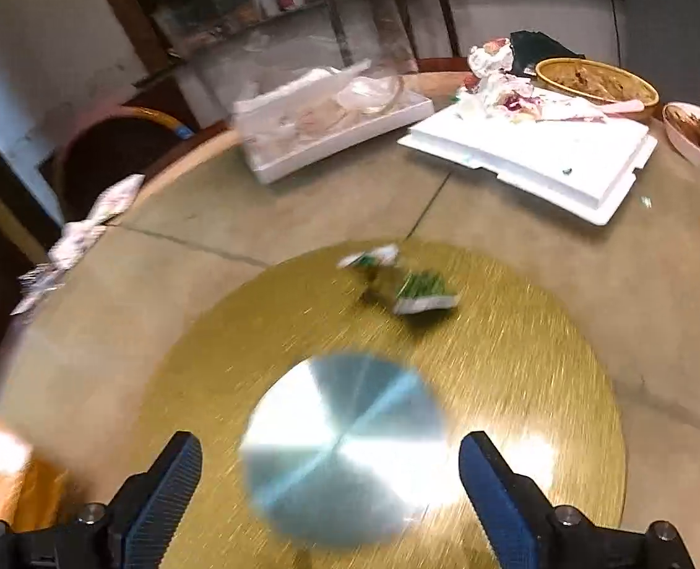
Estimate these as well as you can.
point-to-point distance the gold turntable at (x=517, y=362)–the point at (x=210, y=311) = 23.4 centimeters.
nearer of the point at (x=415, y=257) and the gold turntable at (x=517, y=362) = The gold turntable at (x=517, y=362).
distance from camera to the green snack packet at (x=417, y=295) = 21.8 centimeters.
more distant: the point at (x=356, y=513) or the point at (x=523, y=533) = The point at (x=356, y=513).
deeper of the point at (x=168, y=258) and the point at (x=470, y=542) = The point at (x=168, y=258).
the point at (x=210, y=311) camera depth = 29.7 centimeters.
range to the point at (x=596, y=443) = 16.0 centimeters.
